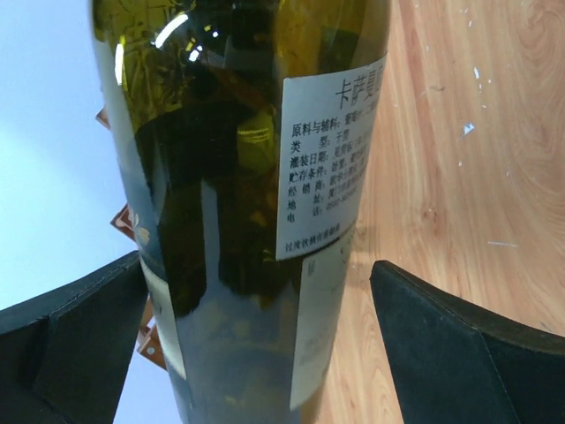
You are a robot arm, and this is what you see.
Tell me the sideways distance I'd have to cover to line up with the bottle at pixel (x=241, y=79). Report lengths in cm. Just the number. Positive means right.
-0.3
